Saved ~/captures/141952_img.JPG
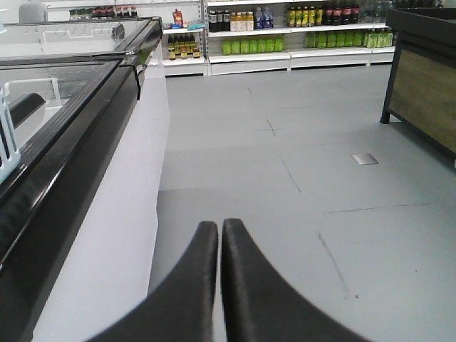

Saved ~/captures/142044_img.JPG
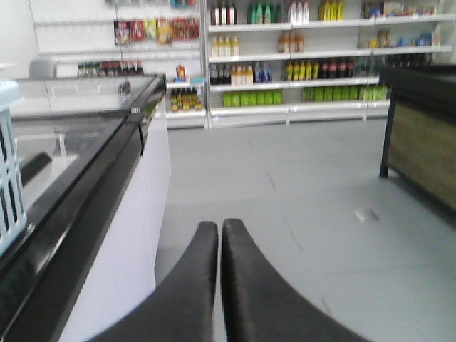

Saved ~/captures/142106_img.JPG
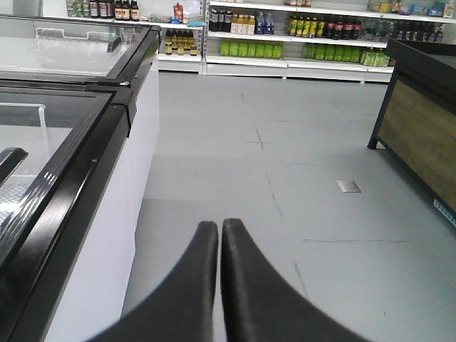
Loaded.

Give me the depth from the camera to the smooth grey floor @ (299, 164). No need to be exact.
It's 2.3 m away.
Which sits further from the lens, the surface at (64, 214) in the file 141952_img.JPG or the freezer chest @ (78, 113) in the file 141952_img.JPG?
My answer is the freezer chest @ (78, 113) in the file 141952_img.JPG.
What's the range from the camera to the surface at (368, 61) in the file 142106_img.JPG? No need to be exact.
Roughly 4.0 m from the viewpoint.
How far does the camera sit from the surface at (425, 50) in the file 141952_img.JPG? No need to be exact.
About 2.0 m from the camera.
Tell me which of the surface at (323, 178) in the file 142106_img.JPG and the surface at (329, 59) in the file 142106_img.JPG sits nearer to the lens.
The surface at (323, 178) in the file 142106_img.JPG is closer to the camera.
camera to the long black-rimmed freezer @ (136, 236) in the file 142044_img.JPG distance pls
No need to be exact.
I'd say 0.8 m.
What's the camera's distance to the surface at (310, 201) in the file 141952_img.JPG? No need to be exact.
Approximately 1.7 m.
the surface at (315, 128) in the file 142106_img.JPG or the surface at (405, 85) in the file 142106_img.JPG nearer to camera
The surface at (405, 85) in the file 142106_img.JPG is the nearer one.
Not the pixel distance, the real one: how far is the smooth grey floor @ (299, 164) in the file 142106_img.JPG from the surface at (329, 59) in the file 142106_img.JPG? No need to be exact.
I'd say 2.3 m.
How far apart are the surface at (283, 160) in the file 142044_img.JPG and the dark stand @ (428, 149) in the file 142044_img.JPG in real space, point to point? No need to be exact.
Estimated: 1.1 m.
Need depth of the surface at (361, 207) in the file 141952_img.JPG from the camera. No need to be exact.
1.7 m or so.
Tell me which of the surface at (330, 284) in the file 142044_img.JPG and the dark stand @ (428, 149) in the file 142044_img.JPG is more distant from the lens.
The dark stand @ (428, 149) in the file 142044_img.JPG is the more distant one.
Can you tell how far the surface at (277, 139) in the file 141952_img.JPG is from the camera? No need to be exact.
Its depth is about 2.4 m.
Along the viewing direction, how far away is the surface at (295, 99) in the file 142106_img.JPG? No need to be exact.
I'd say 3.4 m.
